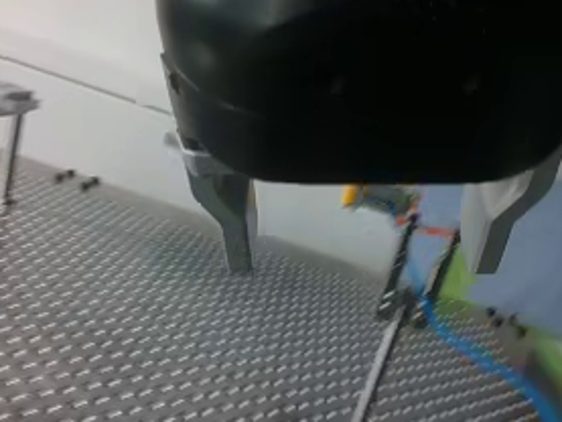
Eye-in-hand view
Question: From the point at (x=538, y=386), how far is the post near (x=394, y=274)?
A: 0.334 metres
B: 1.747 metres
C: 0.580 metres
D: 1.006 metres
Answer: A

Question: Which of the two, the point at (x=481, y=388) or the post near (x=394, y=274), is further from the camera?
A: the point at (x=481, y=388)
B: the post near (x=394, y=274)
Answer: A

Question: Please tell me the depth of the point at (x=185, y=248) as seen from the camera.
A: 0.637 metres
B: 0.445 metres
C: 0.912 metres
D: 0.311 metres
Answer: A

Question: Could you tell me how far apart the point at (x=230, y=291) and the point at (x=481, y=388) really are?
A: 0.111 metres
B: 0.242 metres
Answer: B

Question: State how much farther from the camera the point at (x=540, y=258) is than the point at (x=538, y=386).
A: 0.175 metres
B: 0.267 metres
C: 0.409 metres
D: 0.626 metres
Answer: C

Question: How far away from the viewer does the point at (x=429, y=366) sit?
A: 0.349 metres
B: 0.544 metres
C: 0.850 metres
Answer: B

Question: Roughly how far is the point at (x=451, y=317) from the point at (x=540, y=258) in the actual scene?
A: 0.379 metres
B: 0.187 metres
Answer: A

